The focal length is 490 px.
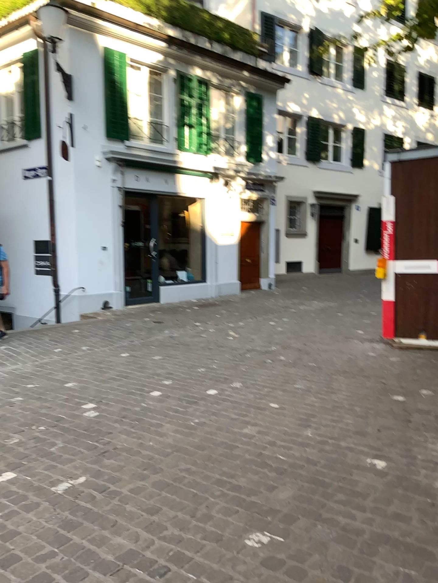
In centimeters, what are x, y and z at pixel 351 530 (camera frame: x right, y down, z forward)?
(60, 112, 221)

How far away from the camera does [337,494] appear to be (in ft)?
8.27

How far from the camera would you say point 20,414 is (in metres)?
3.93

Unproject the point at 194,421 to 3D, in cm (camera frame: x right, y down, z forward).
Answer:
(-18, 102, 365)

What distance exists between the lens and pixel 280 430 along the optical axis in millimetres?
3418

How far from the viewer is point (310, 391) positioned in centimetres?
427

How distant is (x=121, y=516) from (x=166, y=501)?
25cm

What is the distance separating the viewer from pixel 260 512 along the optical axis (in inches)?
93.3

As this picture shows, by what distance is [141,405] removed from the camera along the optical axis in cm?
407

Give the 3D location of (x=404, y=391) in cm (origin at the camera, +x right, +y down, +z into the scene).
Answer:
(162, 93, 424)

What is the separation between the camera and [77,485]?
2.68 metres

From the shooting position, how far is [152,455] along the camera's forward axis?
10.0 ft

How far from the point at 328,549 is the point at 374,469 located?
82 centimetres

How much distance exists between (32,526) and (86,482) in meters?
0.44

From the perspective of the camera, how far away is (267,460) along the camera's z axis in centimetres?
295
